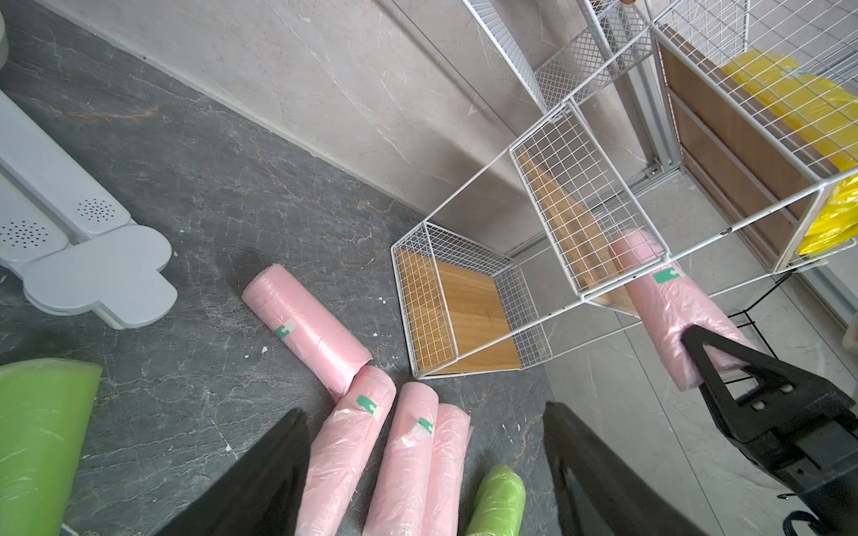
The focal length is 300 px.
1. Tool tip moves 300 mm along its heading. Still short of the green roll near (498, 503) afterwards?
no
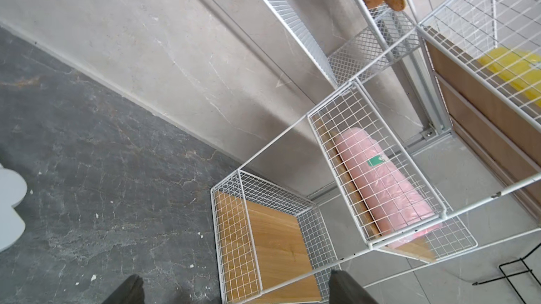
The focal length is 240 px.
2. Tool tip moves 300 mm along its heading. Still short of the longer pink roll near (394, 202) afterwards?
no
